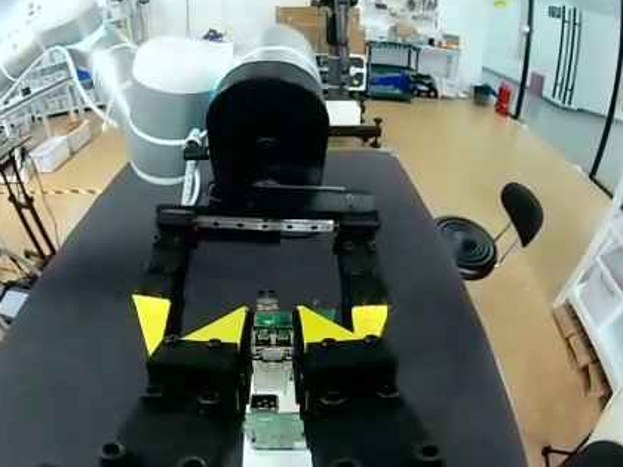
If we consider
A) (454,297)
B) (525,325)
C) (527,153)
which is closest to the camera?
(454,297)

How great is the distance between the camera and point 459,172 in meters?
2.171

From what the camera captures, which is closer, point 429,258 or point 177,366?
point 177,366

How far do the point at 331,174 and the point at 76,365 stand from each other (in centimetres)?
58.0

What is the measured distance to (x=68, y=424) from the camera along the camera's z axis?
224 mm

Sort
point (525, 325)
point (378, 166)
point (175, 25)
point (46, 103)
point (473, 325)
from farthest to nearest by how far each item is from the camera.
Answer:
point (46, 103)
point (175, 25)
point (525, 325)
point (378, 166)
point (473, 325)

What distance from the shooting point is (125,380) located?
29.0 cm

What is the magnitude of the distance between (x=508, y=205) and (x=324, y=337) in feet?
3.859

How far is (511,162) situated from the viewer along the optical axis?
2.354 metres

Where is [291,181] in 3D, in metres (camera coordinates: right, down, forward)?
(-0.011, -0.029, 0.175)

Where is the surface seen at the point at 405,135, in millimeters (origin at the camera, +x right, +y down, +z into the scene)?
(868, -866, 2658)

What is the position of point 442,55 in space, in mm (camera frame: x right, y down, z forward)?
(1869, -2362, 3520)

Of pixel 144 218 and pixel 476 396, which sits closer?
pixel 476 396

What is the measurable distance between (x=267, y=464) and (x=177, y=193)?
51.9 cm

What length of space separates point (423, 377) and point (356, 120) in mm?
2292

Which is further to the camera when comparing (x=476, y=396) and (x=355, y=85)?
(x=355, y=85)

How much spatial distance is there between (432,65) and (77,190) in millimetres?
4359

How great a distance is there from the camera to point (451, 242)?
110.1 centimetres

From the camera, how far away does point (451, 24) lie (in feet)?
10.611

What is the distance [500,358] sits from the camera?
1058mm

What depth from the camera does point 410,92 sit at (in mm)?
3483

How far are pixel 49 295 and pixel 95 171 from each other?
2407mm

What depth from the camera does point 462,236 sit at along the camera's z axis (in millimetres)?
1110
